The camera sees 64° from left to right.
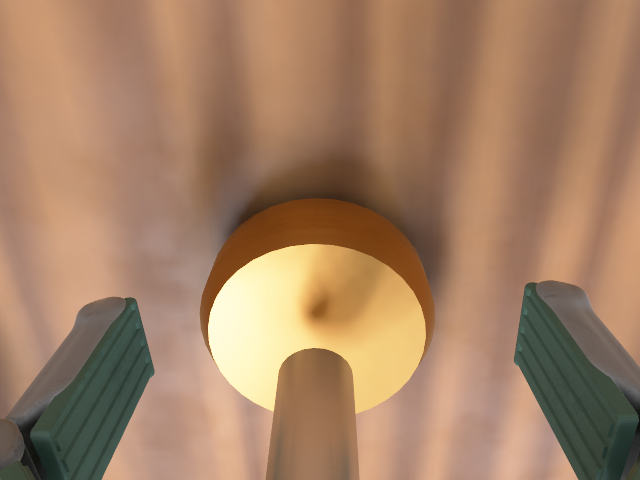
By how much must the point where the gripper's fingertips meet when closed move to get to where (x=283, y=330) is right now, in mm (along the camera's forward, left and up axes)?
(16, 13, -4)

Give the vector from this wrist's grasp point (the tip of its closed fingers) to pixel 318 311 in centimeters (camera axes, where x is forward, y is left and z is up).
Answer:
(1.3, 0.3, 0.2)

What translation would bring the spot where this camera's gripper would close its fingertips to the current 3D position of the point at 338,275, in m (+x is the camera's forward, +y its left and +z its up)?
(0.007, -0.002, 0.013)

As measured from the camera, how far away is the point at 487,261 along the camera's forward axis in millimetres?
172

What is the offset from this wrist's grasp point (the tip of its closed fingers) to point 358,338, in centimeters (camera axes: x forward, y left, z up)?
(1.7, -0.9, -0.6)

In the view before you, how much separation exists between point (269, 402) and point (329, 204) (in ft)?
0.216

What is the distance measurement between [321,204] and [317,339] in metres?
0.040

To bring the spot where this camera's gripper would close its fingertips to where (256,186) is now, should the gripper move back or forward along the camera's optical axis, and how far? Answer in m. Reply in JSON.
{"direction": "forward", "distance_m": 0.027}

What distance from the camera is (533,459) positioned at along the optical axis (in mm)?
215

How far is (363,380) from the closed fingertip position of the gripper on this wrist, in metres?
0.034

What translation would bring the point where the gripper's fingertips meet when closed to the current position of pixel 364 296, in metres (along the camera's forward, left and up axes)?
(0.010, -0.010, 0.007)

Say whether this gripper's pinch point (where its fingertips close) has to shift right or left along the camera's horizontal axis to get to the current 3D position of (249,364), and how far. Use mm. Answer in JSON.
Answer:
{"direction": "left", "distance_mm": 24}

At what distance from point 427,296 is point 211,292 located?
0.063 m

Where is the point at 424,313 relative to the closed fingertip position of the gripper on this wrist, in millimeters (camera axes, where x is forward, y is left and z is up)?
(14, -27, 2)

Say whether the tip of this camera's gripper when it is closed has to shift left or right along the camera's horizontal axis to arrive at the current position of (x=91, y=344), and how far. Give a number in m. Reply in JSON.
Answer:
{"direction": "left", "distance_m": 0.052}

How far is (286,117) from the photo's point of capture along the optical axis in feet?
0.496

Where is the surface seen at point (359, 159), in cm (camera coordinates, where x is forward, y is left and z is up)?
(15.7, -1.2, 2.4)

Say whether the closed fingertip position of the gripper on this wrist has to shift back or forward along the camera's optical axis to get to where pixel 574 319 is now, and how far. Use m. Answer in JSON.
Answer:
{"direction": "back", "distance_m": 0.023}

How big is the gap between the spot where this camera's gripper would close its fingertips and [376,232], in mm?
30

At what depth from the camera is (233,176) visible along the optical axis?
160mm
